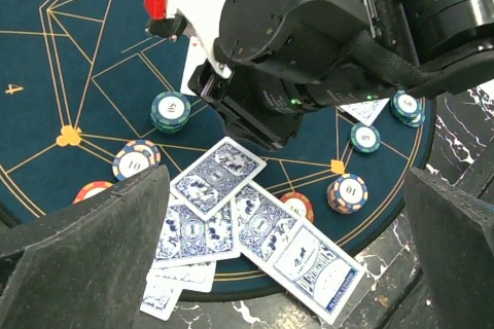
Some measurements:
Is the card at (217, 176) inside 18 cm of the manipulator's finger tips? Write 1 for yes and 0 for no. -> 0
